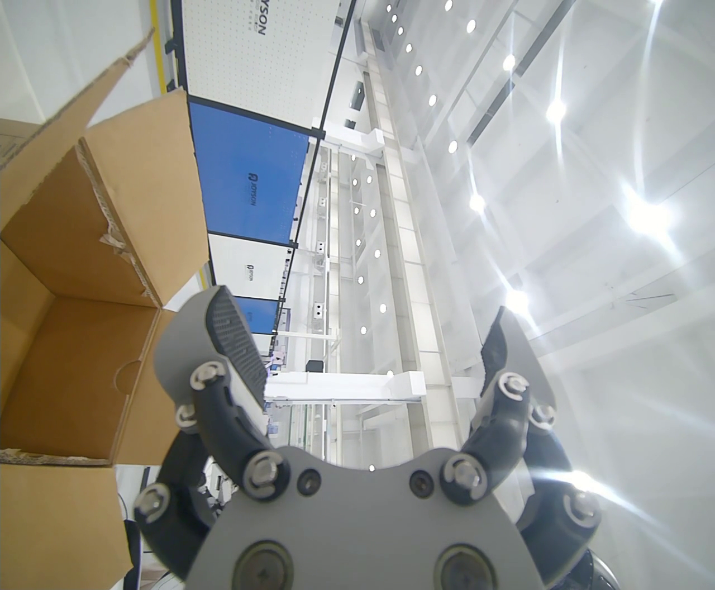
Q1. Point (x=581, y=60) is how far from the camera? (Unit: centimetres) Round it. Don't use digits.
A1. three hundred twenty-nine centimetres

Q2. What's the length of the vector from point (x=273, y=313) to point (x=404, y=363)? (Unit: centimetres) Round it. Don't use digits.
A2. two hundred eighty-eight centimetres

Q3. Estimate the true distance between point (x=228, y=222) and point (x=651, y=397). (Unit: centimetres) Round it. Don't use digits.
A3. five hundred six centimetres

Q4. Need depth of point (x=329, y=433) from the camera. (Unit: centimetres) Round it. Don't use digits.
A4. six hundred sixty-four centimetres

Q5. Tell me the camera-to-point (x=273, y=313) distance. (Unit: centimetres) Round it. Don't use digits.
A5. four hundred sixty-three centimetres

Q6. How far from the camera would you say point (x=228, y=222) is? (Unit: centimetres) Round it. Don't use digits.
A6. two hundred ninety-two centimetres

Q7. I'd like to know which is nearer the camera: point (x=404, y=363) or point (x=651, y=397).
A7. point (x=651, y=397)

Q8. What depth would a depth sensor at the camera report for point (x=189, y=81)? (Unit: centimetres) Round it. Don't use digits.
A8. one hundred eighty-six centimetres

